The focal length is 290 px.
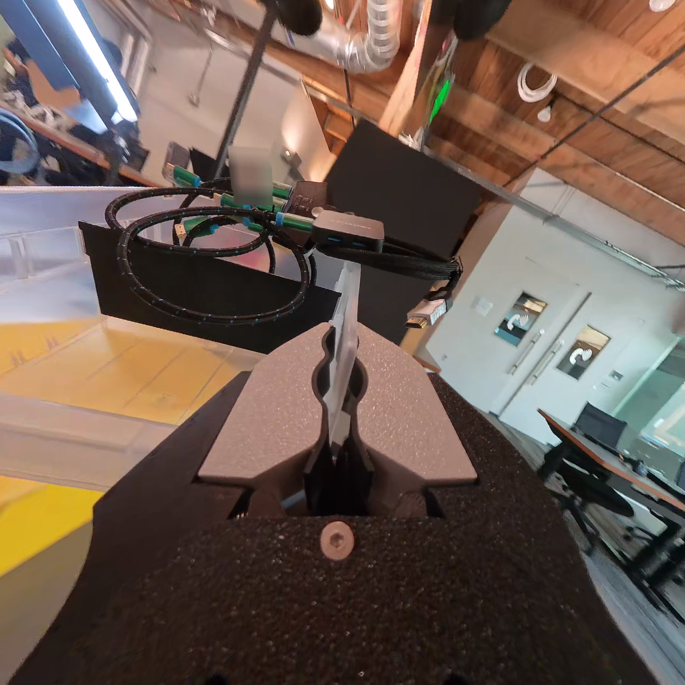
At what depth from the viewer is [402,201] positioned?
22.07 inches

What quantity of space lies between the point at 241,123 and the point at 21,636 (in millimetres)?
5611

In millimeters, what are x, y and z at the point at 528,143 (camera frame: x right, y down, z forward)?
(2231, -2389, 3452)

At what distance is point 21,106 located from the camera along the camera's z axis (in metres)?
2.081

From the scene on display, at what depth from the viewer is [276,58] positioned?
13.704 feet

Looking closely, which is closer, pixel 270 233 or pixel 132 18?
pixel 270 233

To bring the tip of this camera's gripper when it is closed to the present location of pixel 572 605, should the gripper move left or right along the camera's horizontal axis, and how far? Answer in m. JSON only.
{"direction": "right", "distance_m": 0.039}

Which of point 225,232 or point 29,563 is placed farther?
point 225,232

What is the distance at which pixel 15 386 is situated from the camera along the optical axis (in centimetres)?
15.7

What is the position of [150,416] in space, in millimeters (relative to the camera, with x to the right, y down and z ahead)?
(-118, 46, 176)

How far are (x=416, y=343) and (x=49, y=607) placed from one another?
1.759 ft

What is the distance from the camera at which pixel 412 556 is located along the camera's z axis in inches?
1.90

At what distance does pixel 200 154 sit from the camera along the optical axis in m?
1.640

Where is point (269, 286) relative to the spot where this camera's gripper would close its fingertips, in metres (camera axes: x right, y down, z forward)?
(-0.053, -0.034, 0.072)

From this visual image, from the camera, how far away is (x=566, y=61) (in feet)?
7.437

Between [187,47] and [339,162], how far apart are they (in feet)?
19.417

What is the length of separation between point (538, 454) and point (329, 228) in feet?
16.564

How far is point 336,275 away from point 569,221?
17.041ft

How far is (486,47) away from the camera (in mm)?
2800

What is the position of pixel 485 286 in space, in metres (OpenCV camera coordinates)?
(2.237, -0.877, 4.487)

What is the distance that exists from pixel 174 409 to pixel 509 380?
5.354m

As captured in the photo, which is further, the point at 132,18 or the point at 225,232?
the point at 132,18

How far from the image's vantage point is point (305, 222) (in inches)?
9.41

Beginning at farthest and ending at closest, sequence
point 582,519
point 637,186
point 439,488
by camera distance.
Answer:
point 637,186
point 582,519
point 439,488

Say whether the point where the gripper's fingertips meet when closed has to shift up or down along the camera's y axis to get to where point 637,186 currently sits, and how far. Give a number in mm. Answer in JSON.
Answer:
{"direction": "up", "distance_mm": 1841}

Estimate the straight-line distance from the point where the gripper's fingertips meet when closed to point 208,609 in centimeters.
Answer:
11.4

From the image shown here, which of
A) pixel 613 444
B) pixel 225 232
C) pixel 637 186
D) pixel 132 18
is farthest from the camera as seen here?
pixel 132 18
